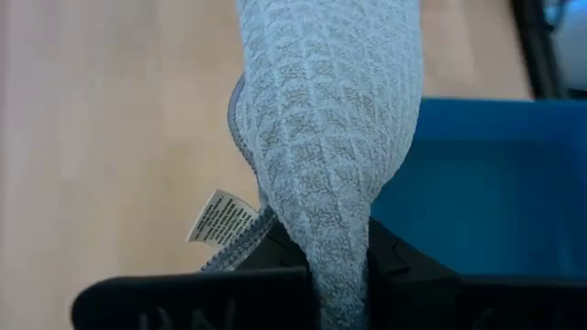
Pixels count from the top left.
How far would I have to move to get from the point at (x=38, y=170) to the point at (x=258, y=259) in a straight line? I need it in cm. Looks like 28.5 cm.
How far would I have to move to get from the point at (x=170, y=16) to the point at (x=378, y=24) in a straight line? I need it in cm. Looks like 25.2 cm.
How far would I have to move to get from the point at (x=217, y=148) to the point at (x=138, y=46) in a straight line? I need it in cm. Looks like 12.3 cm.
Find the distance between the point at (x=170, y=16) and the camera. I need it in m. Somewhere near 0.273 m.
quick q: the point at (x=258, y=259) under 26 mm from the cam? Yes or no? No.
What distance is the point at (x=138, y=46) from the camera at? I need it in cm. Roughly 26.8 cm.
